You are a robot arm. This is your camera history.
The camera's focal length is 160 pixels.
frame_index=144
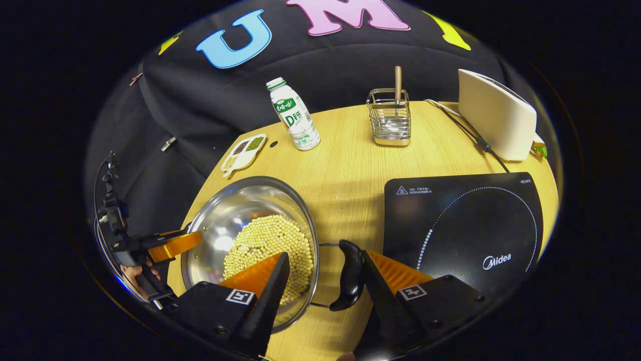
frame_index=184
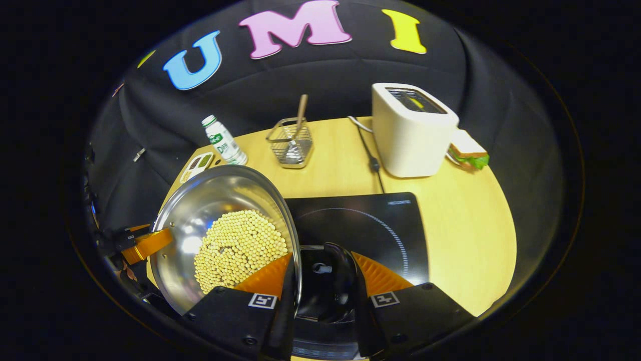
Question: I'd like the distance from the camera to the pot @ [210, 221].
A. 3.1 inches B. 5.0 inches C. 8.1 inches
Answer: C

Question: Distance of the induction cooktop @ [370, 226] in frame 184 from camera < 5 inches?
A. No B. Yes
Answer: A

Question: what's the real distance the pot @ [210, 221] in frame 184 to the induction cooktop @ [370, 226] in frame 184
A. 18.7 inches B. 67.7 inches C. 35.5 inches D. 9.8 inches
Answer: D

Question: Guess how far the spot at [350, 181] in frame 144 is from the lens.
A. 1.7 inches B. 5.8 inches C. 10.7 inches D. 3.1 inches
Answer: C

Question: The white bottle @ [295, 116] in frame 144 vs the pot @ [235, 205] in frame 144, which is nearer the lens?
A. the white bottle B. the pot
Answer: B

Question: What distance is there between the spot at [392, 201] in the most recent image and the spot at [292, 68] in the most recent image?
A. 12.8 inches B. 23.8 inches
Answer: B

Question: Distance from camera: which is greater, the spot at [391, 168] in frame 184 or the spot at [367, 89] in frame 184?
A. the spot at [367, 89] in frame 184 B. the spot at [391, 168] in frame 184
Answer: A

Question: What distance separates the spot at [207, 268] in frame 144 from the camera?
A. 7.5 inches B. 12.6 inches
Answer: A

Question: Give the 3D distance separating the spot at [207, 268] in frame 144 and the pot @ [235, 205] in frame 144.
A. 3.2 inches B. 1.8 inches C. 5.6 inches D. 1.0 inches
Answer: C

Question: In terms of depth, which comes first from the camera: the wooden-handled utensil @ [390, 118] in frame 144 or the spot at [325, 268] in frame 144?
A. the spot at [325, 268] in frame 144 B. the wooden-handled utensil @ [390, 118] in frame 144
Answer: A

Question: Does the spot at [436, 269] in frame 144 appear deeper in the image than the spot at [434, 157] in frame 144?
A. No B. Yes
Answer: A

